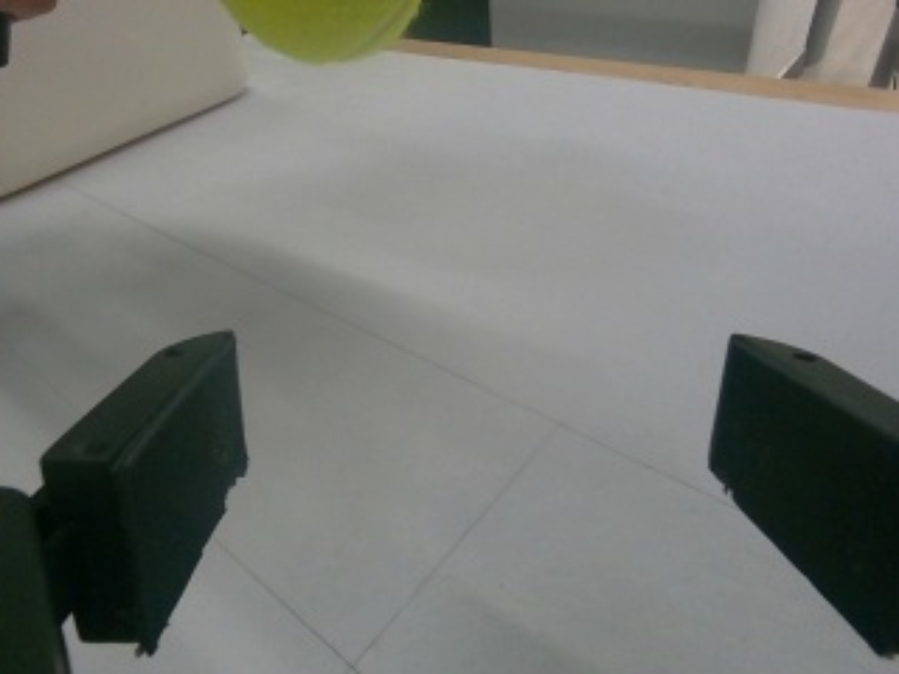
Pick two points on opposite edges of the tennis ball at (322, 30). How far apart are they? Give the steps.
True span ~ 4.5 cm
Opposite edges: (248, 30), (403, 30)
Apparent span = 403 - 248 = 155 px
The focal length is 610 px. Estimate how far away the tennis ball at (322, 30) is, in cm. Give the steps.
Depth = focal length * true span / apparent span = 610 * 4.5 / 155 = 17.7 cm
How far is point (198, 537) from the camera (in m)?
0.085
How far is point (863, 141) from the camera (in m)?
0.314
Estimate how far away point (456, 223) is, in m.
0.295
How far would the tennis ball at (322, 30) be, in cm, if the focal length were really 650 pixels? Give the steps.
Depth = focal length * true span / apparent span = 650 * 4.5 / 155 = 18.9 cm
